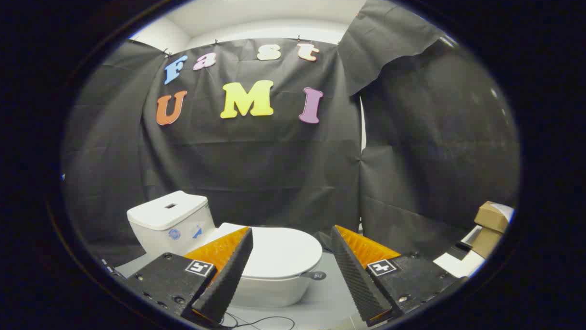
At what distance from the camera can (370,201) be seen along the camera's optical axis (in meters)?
0.97

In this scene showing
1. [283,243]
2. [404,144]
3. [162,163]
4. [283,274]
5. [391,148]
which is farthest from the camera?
[162,163]

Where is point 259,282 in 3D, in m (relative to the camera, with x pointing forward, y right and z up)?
(0.318, -0.101, -0.397)

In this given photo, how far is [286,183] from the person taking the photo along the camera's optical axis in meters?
1.17

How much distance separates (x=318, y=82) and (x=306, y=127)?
1.471 ft

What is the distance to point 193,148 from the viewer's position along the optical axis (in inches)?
40.02

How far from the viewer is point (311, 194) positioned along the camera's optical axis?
1199 mm

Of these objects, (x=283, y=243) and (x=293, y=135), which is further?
(x=293, y=135)

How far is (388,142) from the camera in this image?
2.545 ft

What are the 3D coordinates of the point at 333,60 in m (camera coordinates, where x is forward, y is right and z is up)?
(1.013, 0.354, 1.049)

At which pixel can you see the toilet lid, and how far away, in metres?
(281, 250), 0.480 metres

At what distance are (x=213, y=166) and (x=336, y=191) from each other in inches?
38.16

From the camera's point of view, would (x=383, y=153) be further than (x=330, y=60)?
No

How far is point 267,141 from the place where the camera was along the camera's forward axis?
3.574ft

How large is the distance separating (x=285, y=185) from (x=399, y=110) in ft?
3.17

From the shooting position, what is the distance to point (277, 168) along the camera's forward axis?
3.738ft

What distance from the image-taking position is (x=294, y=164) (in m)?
1.15

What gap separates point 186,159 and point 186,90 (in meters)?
0.68
